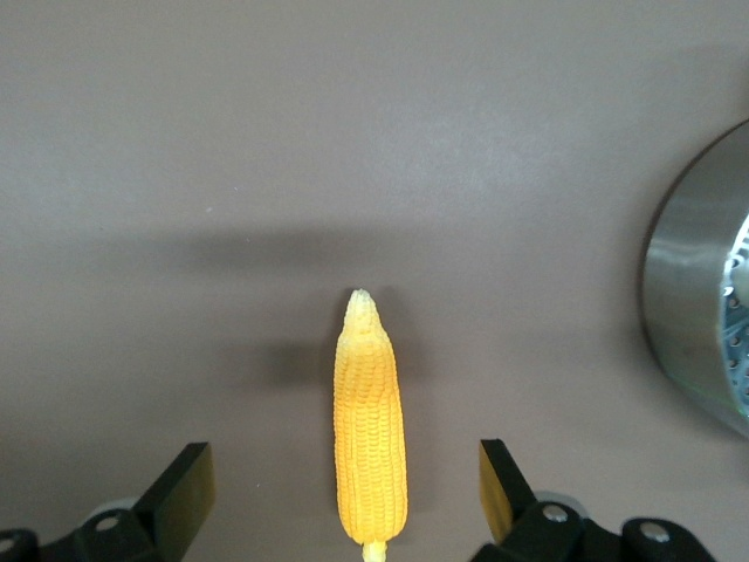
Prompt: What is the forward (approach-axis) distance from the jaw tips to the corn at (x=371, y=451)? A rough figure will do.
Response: 13 cm

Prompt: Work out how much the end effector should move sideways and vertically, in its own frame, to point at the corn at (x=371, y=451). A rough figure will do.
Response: Right: 1 cm and down: 7 cm

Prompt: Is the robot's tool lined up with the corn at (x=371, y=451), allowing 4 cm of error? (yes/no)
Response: No

